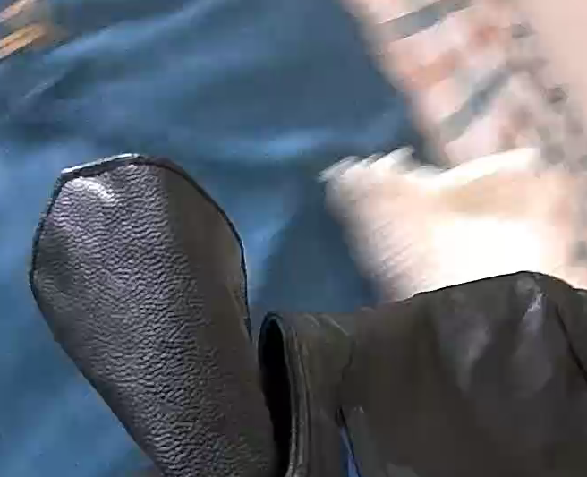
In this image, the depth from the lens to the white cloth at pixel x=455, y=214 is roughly 48.8 cm.
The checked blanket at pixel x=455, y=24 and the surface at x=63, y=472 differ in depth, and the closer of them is the surface at x=63, y=472.
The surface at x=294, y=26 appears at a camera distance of 52.8 cm.
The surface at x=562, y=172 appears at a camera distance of 85.1 cm.
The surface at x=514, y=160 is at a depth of 52.3 cm.
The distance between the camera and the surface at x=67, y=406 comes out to 28.5 cm.
